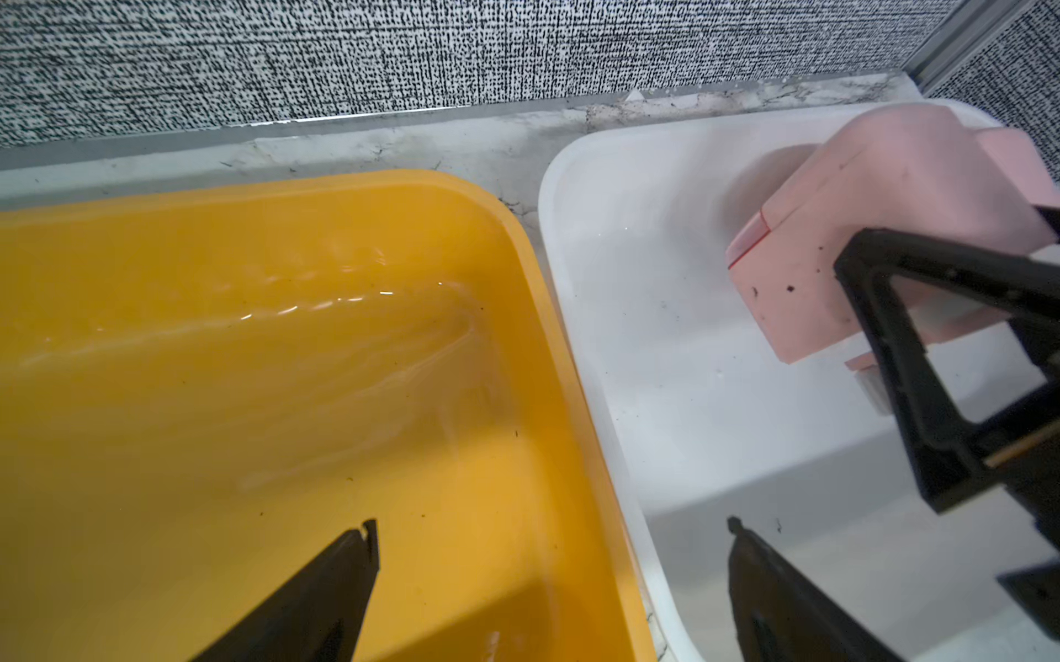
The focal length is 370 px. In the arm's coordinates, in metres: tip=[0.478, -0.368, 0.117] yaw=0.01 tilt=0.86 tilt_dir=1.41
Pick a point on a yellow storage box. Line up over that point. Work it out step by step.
Yellow storage box: at (228, 345)
Spot straight below the gripper: (504, 518)
Offset right in the image: about -0.144 m
Offset up in the image: about 0.077 m
Image right, in the arm's axes = (cos(yaw), sin(yaw)) = (cos(0.01), sin(0.01)) = (1.000, 0.010)
Image up, in the arm's axes = (-sin(yaw), cos(yaw)) = (-0.010, 1.000)
Move = offset right * image right + offset up * image up = -0.144 * (1.000, 0.010) + 0.077 * (-0.010, 1.000) = (-0.145, 0.076) m
New position = tip + move = (0.478, -0.368) + (-0.145, 0.076) = (0.333, -0.292) m
Distance to move = sqrt((-0.145)^2 + 0.076^2) = 0.164 m
Lined up before the move (within 0.02 m)? 0.164 >= 0.02, so no
